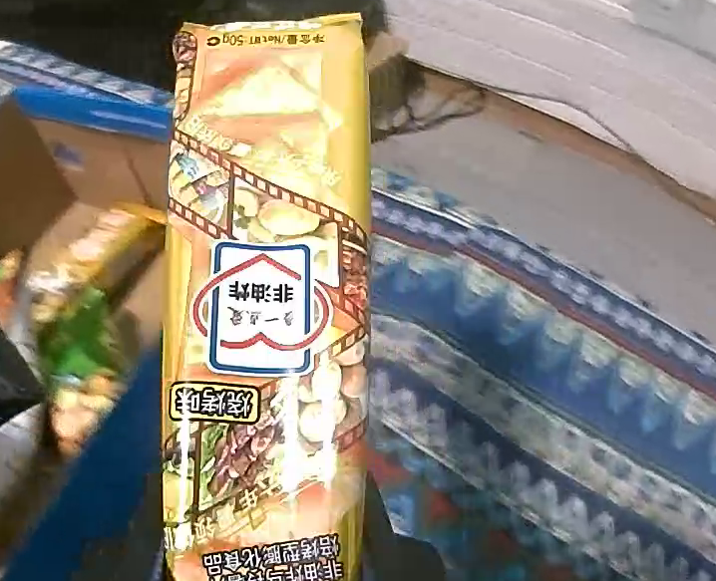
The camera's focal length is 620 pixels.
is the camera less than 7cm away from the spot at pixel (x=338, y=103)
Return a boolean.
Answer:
False
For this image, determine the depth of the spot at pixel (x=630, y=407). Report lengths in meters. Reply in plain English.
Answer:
The camera is separated from the spot at pixel (x=630, y=407) by 0.306m.
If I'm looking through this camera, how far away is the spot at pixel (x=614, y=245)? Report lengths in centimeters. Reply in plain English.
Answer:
Measured from the camera, the spot at pixel (x=614, y=245) is 82.0cm away.
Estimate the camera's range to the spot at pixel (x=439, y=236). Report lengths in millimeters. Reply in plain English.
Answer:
The camera sees the spot at pixel (x=439, y=236) at a depth of 364mm.
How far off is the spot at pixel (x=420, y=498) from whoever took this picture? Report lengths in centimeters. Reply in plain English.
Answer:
The camera is separated from the spot at pixel (x=420, y=498) by 28.5cm.
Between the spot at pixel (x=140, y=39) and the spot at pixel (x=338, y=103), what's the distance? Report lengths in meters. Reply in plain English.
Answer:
Measured in 3D, the distance from the spot at pixel (x=140, y=39) to the spot at pixel (x=338, y=103) is 0.722m.
